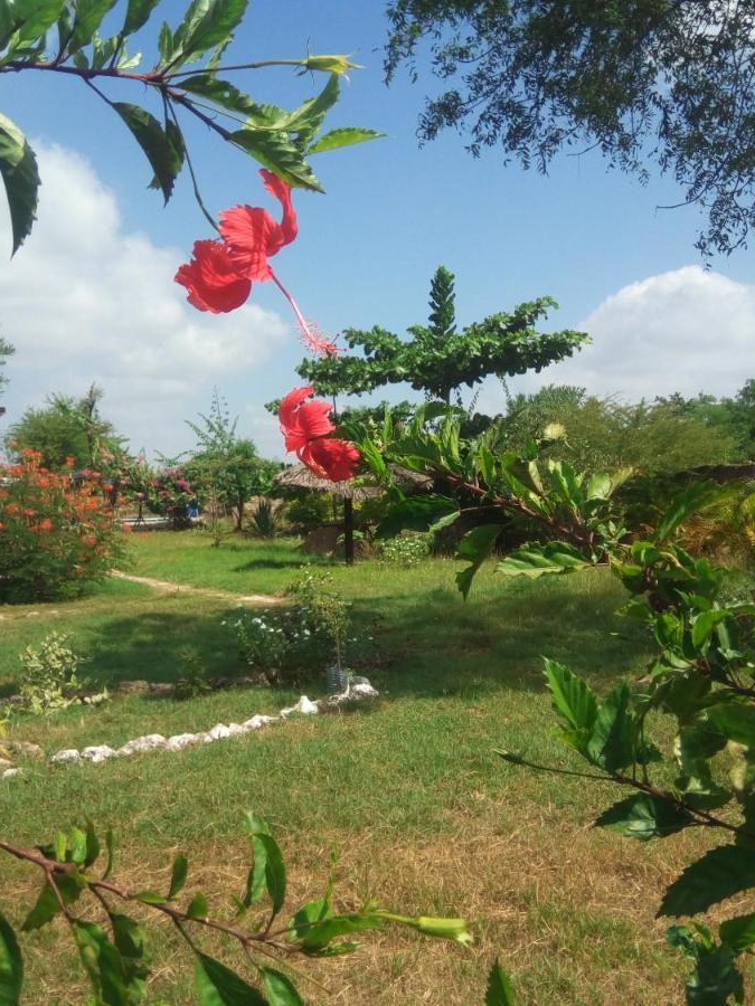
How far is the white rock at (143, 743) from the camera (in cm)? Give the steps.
Edge pixels: (119, 750), (167, 740)
Real size ≈ 25.2 cm
Apparent size = √((167 - 119)² + (750 - 740)²) = 49 px
Focal length ≈ 1010 px
Depth = focal length · real size / apparent size = 1010 · 25.2 / 49 = 519.4 cm
